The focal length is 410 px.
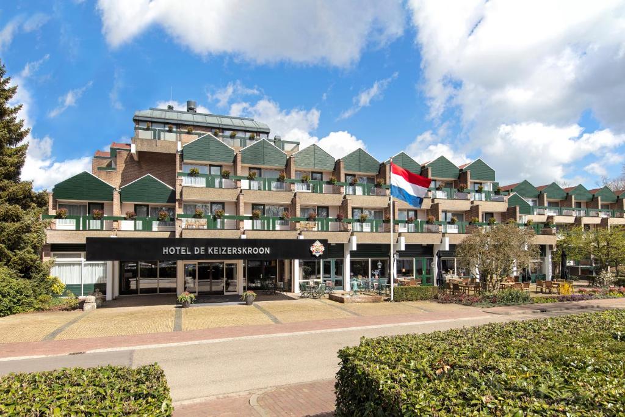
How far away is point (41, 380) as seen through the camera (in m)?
5.05

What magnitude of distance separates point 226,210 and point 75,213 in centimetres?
974

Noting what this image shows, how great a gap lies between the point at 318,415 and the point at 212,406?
2249 millimetres

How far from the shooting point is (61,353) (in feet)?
41.6

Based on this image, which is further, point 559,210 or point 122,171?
point 559,210

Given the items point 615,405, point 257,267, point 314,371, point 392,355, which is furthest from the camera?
point 257,267

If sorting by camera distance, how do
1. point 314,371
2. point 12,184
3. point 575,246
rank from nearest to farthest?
point 314,371, point 12,184, point 575,246

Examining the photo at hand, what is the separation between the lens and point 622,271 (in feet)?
110

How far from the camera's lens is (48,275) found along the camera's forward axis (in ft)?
73.2

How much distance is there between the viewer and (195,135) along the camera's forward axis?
33.5 m

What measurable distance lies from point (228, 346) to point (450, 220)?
25.5 meters

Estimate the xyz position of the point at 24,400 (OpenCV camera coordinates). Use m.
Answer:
(-3.09, 2.06, 4.36)

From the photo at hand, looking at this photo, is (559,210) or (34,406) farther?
(559,210)

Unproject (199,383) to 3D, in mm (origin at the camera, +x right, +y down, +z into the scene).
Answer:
(-2703, 4190, 9773)

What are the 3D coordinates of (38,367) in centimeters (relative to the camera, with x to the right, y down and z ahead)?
(-747, 435, 1112)

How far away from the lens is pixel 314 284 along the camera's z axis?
27672 mm

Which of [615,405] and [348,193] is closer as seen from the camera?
[615,405]

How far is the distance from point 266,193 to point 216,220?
4.01 metres

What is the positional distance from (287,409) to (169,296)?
2033cm

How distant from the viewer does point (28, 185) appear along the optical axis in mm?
22516

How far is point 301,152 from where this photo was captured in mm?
31062

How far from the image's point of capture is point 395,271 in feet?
103

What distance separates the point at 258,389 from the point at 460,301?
57.4 ft
